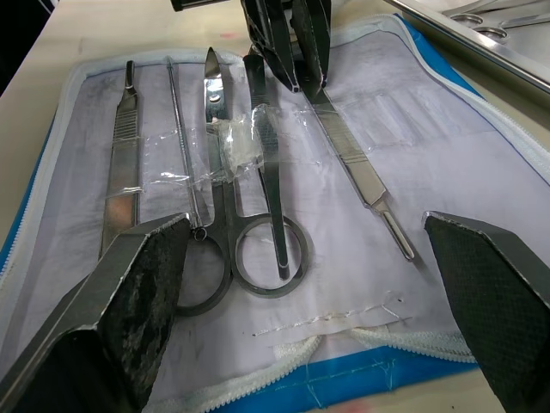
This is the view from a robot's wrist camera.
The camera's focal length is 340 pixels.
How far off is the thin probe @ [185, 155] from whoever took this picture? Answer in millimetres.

roughly 129 millimeters

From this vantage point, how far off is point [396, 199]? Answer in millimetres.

roughly 110 millimeters

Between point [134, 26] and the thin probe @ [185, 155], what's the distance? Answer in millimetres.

roughly 147 millimeters

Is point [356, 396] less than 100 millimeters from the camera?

yes

